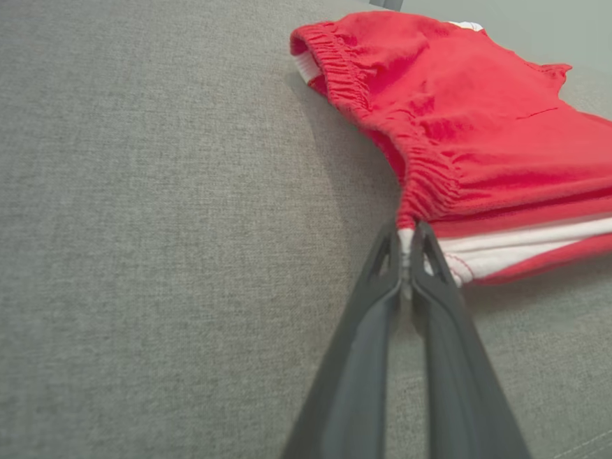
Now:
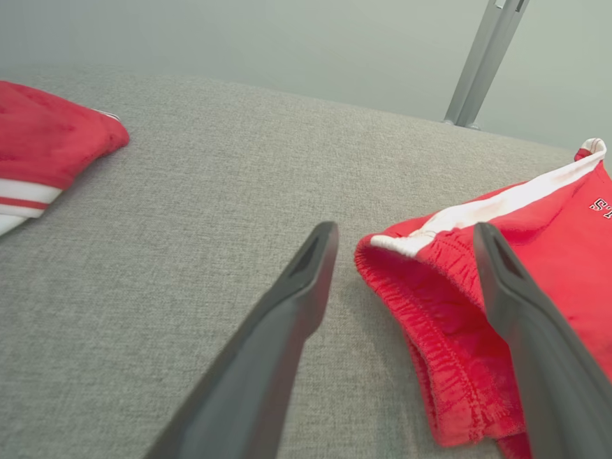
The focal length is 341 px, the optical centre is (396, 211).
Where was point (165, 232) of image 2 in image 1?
[56, 31]
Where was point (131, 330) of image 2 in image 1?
[29, 88]
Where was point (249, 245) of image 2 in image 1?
[141, 45]
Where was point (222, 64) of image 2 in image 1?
out of view
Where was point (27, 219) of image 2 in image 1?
out of view
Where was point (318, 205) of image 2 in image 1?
[211, 26]
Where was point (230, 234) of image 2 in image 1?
[122, 37]
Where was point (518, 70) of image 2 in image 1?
out of view
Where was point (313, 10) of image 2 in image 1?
out of view
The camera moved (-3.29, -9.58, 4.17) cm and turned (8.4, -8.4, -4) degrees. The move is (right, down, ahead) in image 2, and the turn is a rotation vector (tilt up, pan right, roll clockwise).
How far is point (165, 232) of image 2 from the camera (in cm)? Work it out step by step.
Match in image 1: (56, 31)
Lens distortion: too large to triangulate
Depth ≈ 18.0 cm
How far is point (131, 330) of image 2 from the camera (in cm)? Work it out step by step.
Match in image 1: (29, 88)
Lens distortion: too large to triangulate
Depth ≈ 14.1 cm
